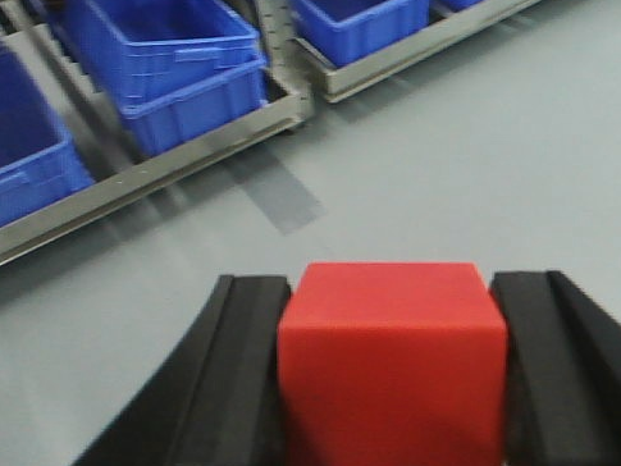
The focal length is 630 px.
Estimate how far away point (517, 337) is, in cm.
9.7
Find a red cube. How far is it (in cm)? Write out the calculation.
Position in the image: (392, 347)
Edges: (279, 368), (505, 368)
Size in the image = 505 - 279 = 226 px
True size ≈ 3.4 cm
Distance = focal length × true size / size in the image = 630 × 3.4 / 226 = 9.5 cm
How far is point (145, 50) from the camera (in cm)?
149.4
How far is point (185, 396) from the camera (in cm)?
8.5
